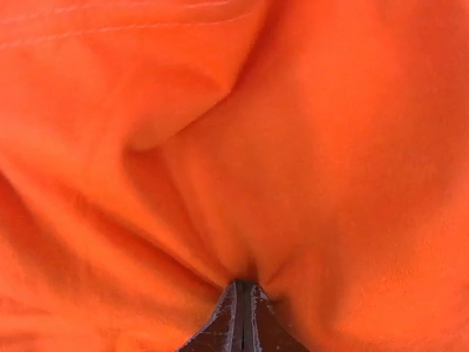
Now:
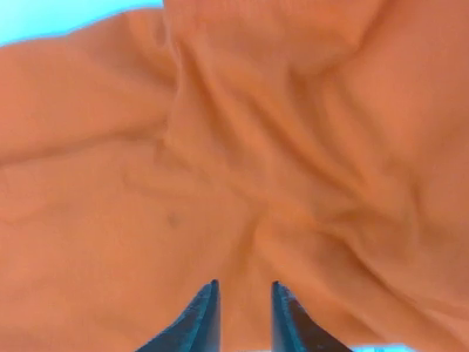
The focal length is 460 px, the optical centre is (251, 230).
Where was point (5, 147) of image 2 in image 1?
out of view
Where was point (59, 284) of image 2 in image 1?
out of view
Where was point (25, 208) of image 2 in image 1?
out of view
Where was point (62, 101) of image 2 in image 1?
out of view
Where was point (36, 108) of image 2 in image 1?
out of view
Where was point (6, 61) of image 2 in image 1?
out of view
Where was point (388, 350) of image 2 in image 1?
out of view
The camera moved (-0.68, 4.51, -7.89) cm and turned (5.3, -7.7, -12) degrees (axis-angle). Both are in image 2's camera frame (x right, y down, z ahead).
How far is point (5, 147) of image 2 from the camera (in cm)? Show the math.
Same point in image 1: out of view, so can't triangulate
Depth ≈ 27.4 cm
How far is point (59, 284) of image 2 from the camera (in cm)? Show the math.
Same point in image 1: out of view, so can't triangulate
Depth ≈ 27.2 cm
